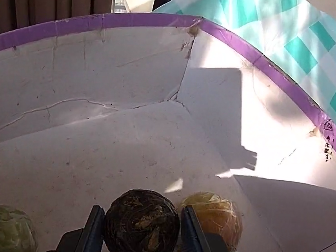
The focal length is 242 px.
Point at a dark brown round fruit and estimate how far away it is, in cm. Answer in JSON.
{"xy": [142, 233], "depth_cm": 10.2}
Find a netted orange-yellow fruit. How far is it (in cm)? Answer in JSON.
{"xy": [218, 219], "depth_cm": 17.7}
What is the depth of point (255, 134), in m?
0.21
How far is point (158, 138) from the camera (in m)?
0.26
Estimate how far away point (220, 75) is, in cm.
23.0
